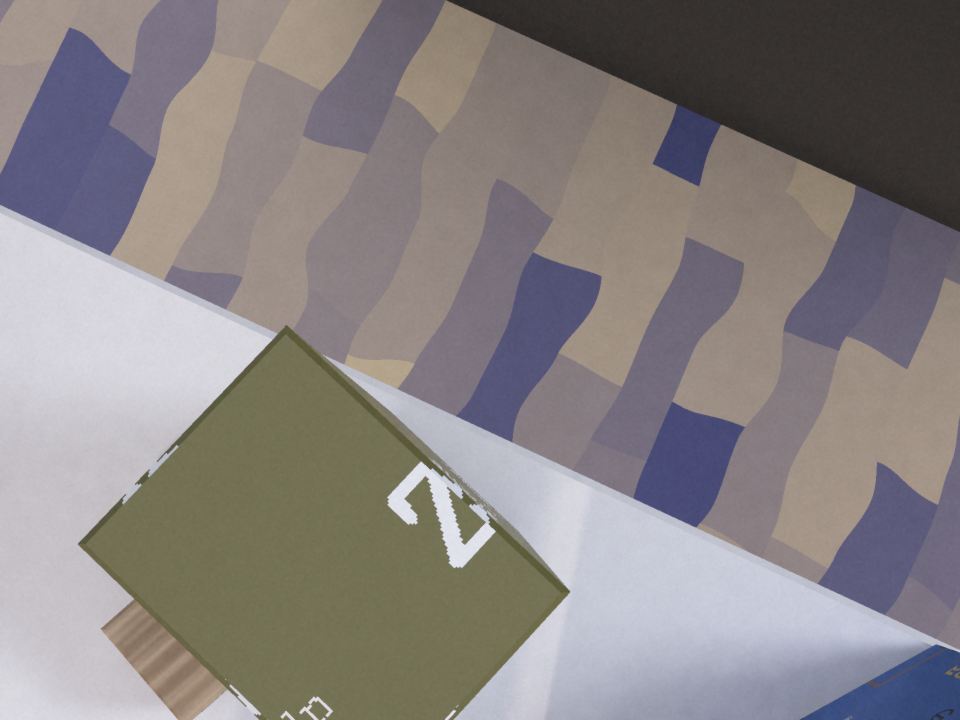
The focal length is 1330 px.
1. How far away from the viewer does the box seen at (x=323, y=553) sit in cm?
about 14.6 cm
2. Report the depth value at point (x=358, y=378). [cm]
about 33.7 cm
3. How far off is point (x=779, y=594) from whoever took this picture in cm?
about 33.1 cm
